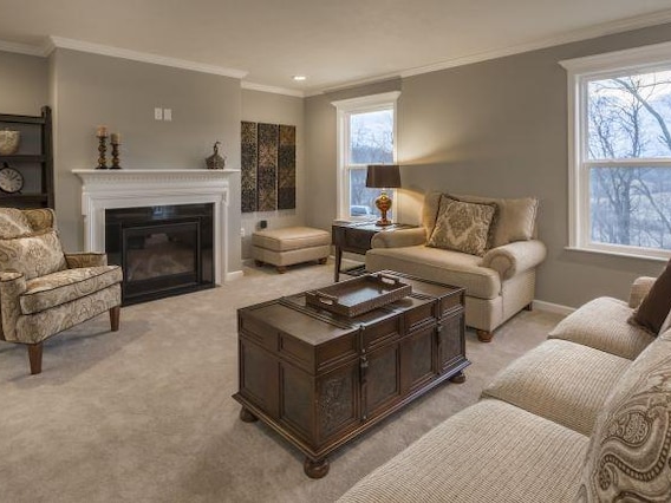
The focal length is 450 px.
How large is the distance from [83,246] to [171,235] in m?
0.83

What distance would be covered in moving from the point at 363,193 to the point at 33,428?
14.4 feet

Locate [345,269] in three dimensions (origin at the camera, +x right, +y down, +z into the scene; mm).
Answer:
(124, 229, 5706)

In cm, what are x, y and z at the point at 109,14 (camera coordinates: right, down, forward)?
(-163, -170, 324)

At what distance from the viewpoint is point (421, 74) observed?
16.0ft

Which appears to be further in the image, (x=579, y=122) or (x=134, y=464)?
(x=579, y=122)

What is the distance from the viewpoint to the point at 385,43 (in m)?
3.97

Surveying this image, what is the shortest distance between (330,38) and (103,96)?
2.12 meters

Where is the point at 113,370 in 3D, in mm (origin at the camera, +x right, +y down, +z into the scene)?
(-1382, 740, 2813)

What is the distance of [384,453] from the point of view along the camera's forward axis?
1972 mm

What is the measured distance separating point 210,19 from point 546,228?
10.7ft

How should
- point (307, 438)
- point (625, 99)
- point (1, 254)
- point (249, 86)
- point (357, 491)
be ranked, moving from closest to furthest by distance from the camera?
point (357, 491), point (307, 438), point (1, 254), point (625, 99), point (249, 86)

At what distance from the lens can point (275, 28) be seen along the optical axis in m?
3.58

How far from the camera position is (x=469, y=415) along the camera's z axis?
4.72 ft

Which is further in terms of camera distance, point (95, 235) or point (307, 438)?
point (95, 235)

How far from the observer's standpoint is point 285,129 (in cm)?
607

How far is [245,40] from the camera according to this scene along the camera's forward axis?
153 inches

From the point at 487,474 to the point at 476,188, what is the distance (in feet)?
12.1

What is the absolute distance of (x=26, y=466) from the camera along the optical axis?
73.4 inches

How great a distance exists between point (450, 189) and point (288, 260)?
206 cm

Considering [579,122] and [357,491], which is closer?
[357,491]

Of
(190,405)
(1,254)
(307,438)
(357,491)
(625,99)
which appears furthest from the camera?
(625,99)

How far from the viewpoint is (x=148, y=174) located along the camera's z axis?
4273 mm
